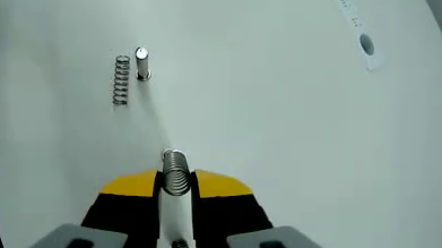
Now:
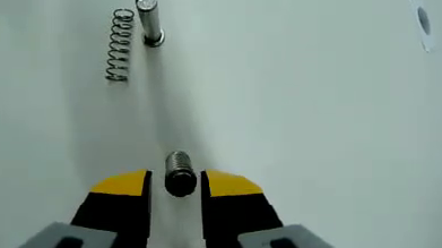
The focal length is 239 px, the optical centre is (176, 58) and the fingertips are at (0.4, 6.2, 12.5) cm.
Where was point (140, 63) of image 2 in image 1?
[135, 92]
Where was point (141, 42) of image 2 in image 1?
[135, 78]
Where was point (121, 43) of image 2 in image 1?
[122, 79]
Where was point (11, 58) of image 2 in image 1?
[35, 89]
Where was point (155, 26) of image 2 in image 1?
[145, 68]
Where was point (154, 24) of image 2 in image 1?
[145, 66]
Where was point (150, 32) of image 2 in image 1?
[142, 71]
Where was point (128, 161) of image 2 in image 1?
[129, 165]
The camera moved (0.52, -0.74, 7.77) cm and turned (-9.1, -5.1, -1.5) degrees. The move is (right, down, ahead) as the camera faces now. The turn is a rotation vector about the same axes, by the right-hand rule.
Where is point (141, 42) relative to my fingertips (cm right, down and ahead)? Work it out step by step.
In image 1: (135, 78)
Lens distortion: small
Corrected for the turn = (135, 78) rotated by (9.1, 5.1, 1.5) degrees = (157, 39)
Disparity in x = 157 - 141 = 16 px
Pixels from centre = 157 - 176 = -19 px
Depth = (focal length · move right - pixels from centre · move ahead) / disparity = (239 · 0.52 - (-19) · 7.77) / 16 = (124.28 - (-147.63)) / 16 = 271.91 / 16 = 17.0 cm
Right of the camera = (x - centre x) · depth / focal length = (141 - 176) · 17.0 / 239 = -2.5 cm
Down from the camera = (y - centre y) · depth / focal length = (42 - 58) · 17.0 / 239 = -1.1 cm
From the fingertips = (right, down, depth) - fingertips = (-2.5, -1.1, 17.0) - (0.4, 6.2, 12.5) = (-2.9, -7.3, 4.5) cm
Between the fingers? no
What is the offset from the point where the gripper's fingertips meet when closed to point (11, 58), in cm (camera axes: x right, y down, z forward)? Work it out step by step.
In image 1: (35, 89)
Lens distortion: too large to triangulate
Depth ≈ 17.1 cm
Right of the camera ≈ -14.3 cm
Down from the camera ≈ -0.1 cm
From the fingertips = (right, down, depth) - fingertips = (-14.3, -0.1, 17.1) - (0.4, 6.2, 12.5) = (-14.7, -6.3, 4.6) cm
Between the fingers? no
